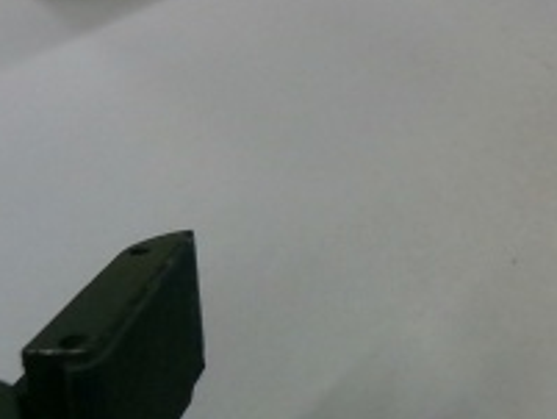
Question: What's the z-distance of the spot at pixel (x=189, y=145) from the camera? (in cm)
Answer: I'd estimate 19.9 centimeters.

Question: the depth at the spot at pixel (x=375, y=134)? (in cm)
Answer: Its depth is about 19.5 centimeters.

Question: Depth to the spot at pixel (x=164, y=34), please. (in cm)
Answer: Looks like 24.5 centimeters.

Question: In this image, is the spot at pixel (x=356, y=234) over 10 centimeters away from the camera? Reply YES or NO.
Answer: YES

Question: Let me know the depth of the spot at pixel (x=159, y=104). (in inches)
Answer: Around 8.5 inches.

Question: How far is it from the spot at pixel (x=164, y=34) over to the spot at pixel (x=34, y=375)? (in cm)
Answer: About 19.7 centimeters apart.

